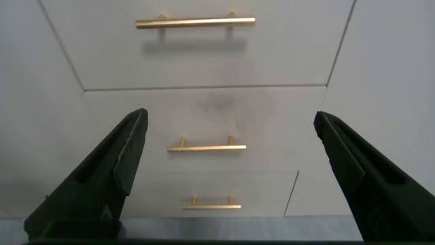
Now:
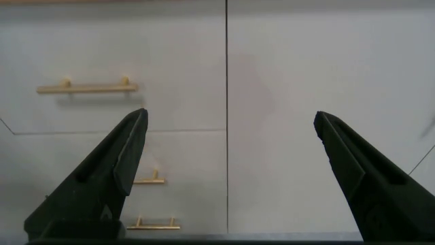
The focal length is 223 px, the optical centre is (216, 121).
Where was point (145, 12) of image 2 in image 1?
out of view
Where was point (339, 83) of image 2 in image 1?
out of view
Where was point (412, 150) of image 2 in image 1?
out of view
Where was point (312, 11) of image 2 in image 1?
out of view
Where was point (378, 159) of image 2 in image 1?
on the gripper
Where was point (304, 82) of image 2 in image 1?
out of view
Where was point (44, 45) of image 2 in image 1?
out of view
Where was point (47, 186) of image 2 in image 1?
hidden
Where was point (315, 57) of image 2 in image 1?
out of view
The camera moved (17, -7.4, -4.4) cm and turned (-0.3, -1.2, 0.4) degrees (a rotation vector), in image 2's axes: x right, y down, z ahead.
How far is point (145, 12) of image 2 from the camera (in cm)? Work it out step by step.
Same point in image 1: out of view, so can't triangulate
Depth ≈ 23.8 cm
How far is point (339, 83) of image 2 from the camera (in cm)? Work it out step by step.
Same point in image 1: out of view, so can't triangulate
Depth ≈ 30.0 cm
